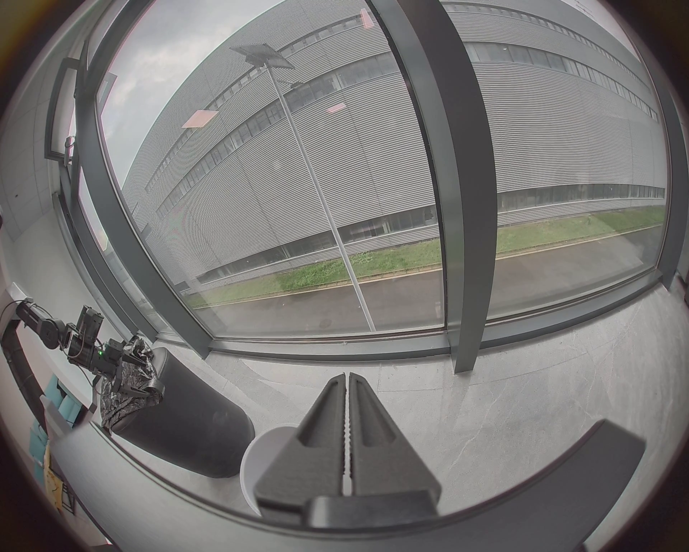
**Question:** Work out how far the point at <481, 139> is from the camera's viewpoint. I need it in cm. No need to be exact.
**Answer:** 19 centimetres

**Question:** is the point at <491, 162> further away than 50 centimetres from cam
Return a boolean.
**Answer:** false

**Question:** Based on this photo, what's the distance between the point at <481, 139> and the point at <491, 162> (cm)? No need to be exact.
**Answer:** 4 centimetres

